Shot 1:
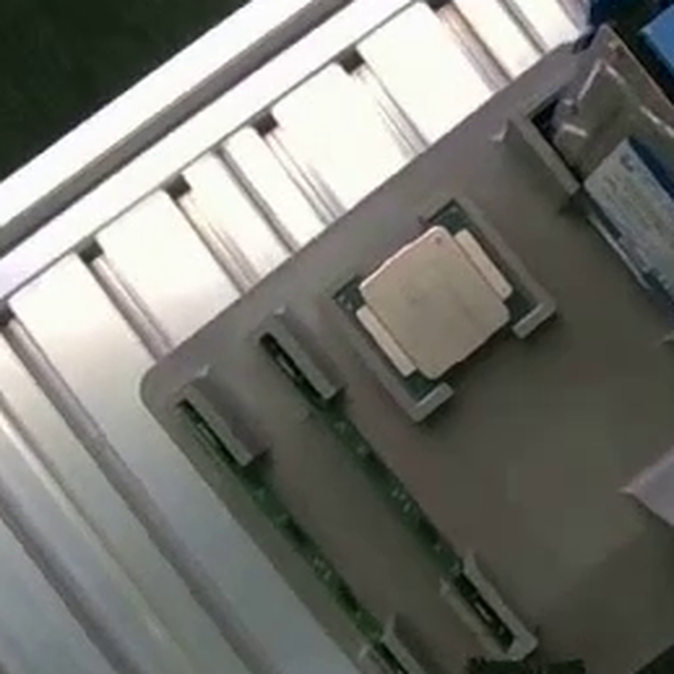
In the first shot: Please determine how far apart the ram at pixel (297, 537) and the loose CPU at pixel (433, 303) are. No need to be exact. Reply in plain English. My estimate is 9 centimeters.
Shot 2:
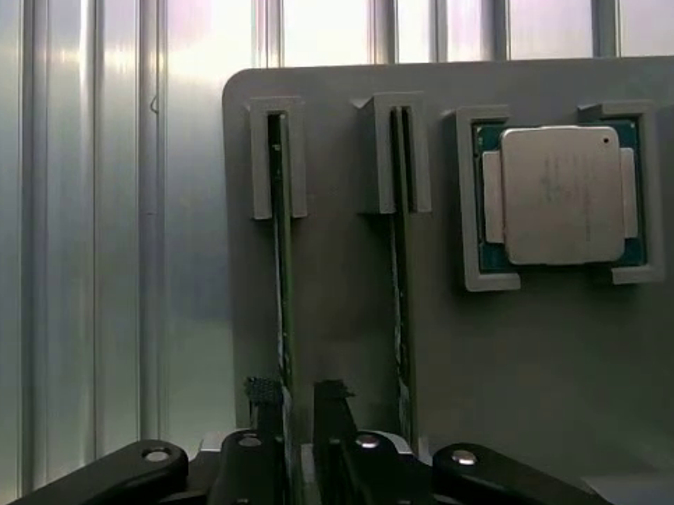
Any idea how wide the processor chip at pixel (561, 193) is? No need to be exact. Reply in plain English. 4 centimeters
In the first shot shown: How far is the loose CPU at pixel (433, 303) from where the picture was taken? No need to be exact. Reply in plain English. It's about 36 centimeters away.
